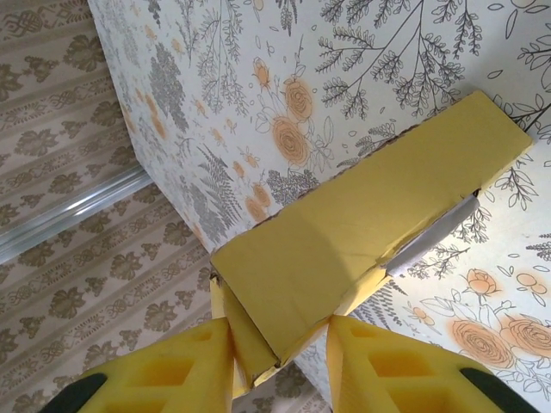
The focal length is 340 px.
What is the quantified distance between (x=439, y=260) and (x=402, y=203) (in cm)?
12.9

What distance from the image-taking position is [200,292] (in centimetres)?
76.8

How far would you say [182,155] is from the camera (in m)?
0.503

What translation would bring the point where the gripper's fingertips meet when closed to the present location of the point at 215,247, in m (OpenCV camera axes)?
(-0.123, 0.045, 0.562)

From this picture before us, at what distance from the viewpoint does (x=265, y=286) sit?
0.280 ft

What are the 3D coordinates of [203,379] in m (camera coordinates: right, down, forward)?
(-0.014, 0.032, 0.061)

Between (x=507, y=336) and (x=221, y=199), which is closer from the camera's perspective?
(x=507, y=336)

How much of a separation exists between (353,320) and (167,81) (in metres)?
0.384

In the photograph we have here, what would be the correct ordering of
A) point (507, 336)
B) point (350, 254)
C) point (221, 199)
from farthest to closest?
point (221, 199) > point (507, 336) > point (350, 254)

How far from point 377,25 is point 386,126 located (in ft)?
0.170

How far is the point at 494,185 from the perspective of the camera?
156 millimetres

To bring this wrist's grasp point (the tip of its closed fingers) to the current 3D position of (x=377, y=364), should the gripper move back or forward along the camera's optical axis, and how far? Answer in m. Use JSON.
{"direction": "back", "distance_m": 0.022}

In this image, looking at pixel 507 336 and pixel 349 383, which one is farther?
pixel 507 336

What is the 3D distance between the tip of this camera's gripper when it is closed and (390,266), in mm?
38

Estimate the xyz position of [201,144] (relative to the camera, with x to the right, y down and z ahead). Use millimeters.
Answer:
(-95, -76, 417)

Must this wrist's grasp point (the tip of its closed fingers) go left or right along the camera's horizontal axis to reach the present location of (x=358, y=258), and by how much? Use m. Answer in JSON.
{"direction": "right", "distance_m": 0.021}

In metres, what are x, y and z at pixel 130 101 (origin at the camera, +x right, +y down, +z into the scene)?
(-0.251, -0.179, 0.568)

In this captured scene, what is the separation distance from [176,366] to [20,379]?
31.18 inches

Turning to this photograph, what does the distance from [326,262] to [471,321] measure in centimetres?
17.8

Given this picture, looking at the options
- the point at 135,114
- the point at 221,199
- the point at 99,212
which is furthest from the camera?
the point at 99,212

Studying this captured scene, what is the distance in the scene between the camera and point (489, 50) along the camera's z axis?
12.8cm

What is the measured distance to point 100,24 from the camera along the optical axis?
1.552 feet

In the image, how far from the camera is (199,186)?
52.1cm

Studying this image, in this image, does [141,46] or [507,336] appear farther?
[141,46]

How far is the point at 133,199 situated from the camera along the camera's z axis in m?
0.838

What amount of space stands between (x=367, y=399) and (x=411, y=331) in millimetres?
252

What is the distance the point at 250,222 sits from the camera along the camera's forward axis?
16.91 inches
